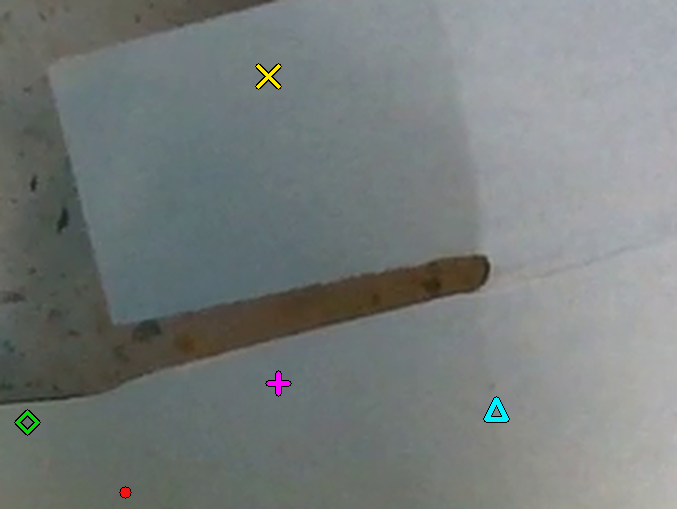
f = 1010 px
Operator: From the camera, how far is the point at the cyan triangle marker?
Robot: 107 mm
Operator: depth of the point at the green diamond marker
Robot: 96 mm
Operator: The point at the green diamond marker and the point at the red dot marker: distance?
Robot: 13 mm
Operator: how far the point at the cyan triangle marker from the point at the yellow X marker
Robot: 42 mm
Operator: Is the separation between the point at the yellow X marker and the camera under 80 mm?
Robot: No
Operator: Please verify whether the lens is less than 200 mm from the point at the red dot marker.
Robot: Yes
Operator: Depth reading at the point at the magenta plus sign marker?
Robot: 102 mm
